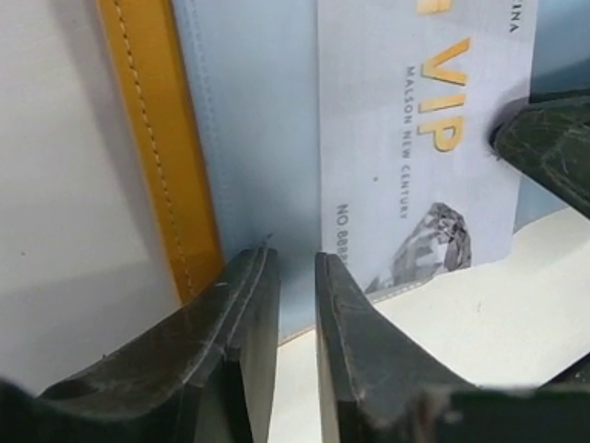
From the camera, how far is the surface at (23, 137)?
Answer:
119 mm
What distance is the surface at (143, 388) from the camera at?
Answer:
75 mm
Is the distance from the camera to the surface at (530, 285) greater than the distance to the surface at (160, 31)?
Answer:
Yep
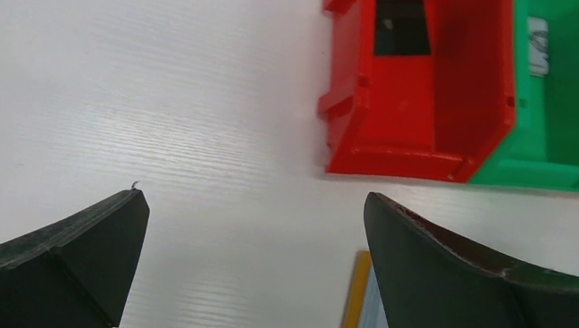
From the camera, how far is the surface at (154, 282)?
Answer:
274 mm
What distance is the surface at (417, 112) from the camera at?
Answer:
344 mm
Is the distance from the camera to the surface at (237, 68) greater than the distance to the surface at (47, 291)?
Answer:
Yep
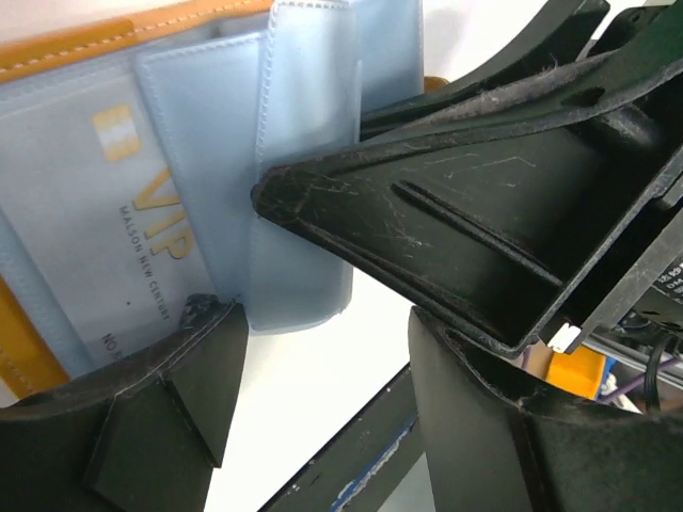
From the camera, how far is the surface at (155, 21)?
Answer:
107 mm
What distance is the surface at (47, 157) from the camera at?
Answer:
97 mm
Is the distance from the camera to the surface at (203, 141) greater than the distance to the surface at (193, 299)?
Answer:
Nope
